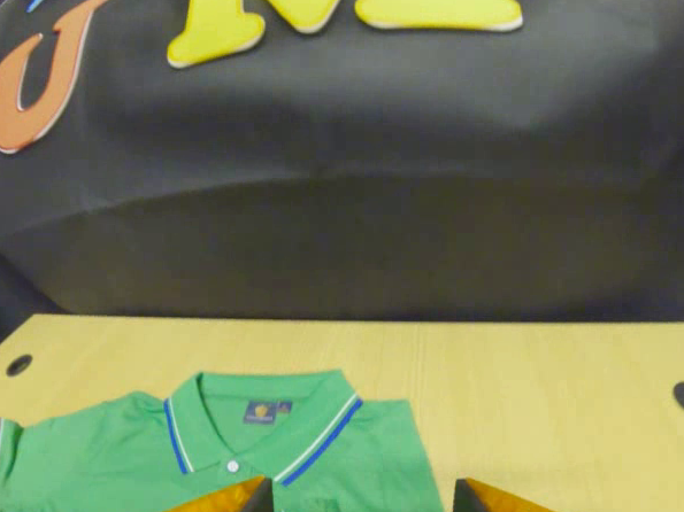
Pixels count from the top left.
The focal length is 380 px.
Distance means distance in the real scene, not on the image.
* **distance point (174, 266) to point (121, 179):** 14.0 centimeters
* **nearest pick (point (128, 326), point (647, 243)):** Point (647, 243)
* **point (282, 393) depth estimate:** 29.7 centimeters
